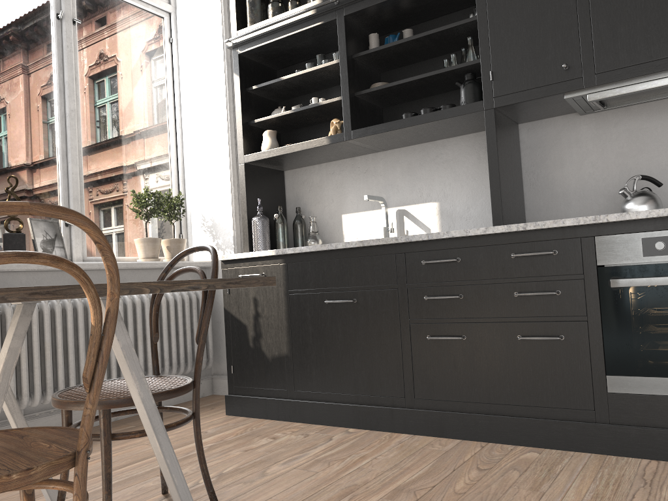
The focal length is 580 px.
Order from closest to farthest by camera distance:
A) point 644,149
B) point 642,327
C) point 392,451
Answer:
point 642,327 < point 392,451 < point 644,149

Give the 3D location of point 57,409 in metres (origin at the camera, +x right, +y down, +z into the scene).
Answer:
(-1.53, 0.85, 3.19)

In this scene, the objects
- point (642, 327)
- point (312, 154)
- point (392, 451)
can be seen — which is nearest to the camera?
point (642, 327)

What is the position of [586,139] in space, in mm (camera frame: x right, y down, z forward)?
(1272, -585, 2911)

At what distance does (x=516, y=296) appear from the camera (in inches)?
98.3

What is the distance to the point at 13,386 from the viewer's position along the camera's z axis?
2.83 m

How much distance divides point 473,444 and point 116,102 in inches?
124

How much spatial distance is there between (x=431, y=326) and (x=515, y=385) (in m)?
0.46

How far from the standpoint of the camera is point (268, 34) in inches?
139

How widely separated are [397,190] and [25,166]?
2.20m

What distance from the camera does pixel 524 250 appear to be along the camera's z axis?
2482mm

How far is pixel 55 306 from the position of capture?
3051 mm

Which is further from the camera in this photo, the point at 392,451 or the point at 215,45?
the point at 215,45

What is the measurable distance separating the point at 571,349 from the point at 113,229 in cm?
291

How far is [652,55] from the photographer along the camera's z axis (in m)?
2.39

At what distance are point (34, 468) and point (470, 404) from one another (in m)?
1.97

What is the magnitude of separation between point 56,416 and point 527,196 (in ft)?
9.23

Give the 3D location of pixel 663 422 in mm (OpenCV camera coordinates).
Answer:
(1249, 632, 2191)

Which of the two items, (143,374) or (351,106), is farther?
(351,106)

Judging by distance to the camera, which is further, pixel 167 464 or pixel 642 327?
pixel 642 327

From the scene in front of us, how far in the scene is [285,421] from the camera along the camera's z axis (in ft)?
10.4

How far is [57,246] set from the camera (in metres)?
3.35

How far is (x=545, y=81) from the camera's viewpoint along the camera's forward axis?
2627mm
